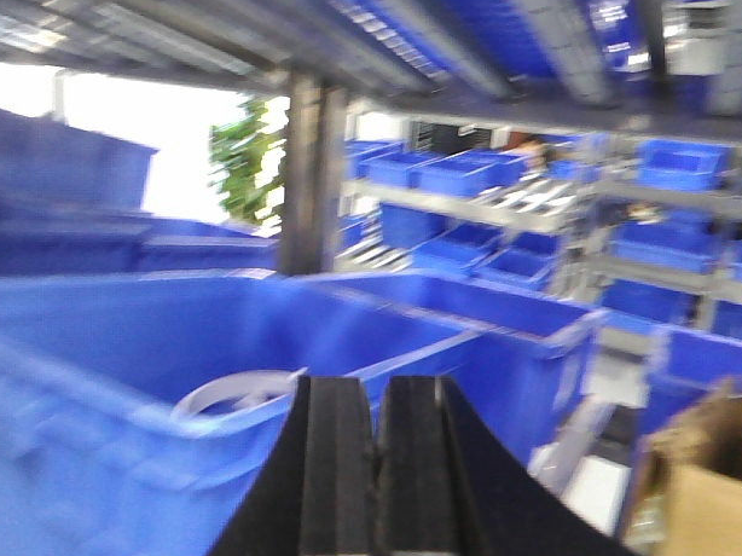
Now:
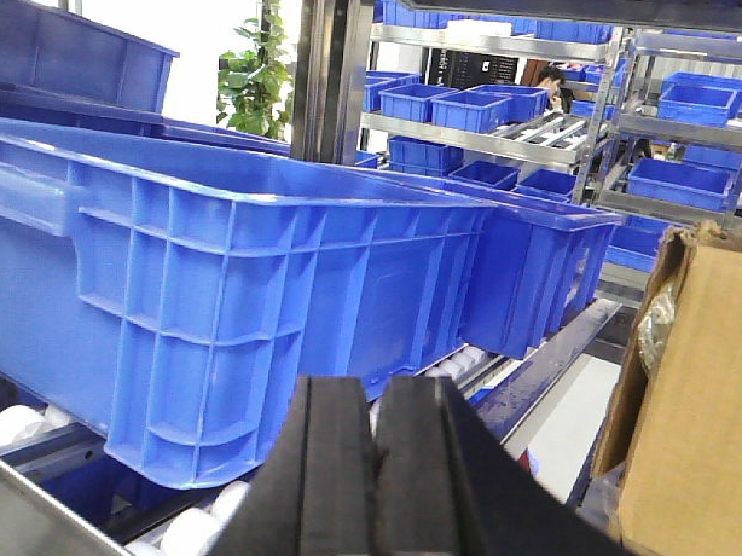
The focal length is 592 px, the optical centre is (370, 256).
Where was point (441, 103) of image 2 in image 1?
[425, 172]
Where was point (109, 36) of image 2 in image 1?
[91, 140]
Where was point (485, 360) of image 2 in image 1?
hidden
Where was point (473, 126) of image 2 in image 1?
[457, 191]
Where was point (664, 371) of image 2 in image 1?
out of view
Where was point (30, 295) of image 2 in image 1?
out of view
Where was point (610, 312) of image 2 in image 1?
[606, 414]
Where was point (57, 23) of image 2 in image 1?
[39, 132]
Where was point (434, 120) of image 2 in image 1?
[418, 186]
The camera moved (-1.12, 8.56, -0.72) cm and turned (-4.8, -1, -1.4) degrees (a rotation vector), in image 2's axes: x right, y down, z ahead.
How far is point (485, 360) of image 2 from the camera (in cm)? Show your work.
In image 1: hidden, so can't triangulate
Estimated depth ≈ 66.6 cm
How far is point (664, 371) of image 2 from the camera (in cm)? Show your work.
In image 1: out of view, so can't triangulate
Estimated depth ≈ 30.3 cm
